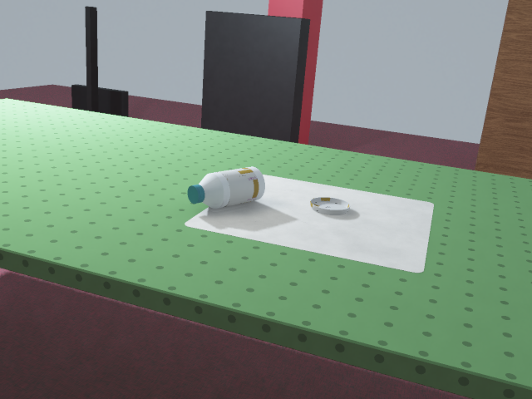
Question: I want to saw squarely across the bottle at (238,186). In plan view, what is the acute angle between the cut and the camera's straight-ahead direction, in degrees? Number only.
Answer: 43

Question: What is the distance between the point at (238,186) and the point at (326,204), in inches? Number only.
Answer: 7

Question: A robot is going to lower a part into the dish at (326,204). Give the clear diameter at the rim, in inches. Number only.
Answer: 3

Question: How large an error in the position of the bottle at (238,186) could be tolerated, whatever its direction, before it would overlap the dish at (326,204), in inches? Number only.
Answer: 3

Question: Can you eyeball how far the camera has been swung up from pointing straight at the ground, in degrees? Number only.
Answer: 72

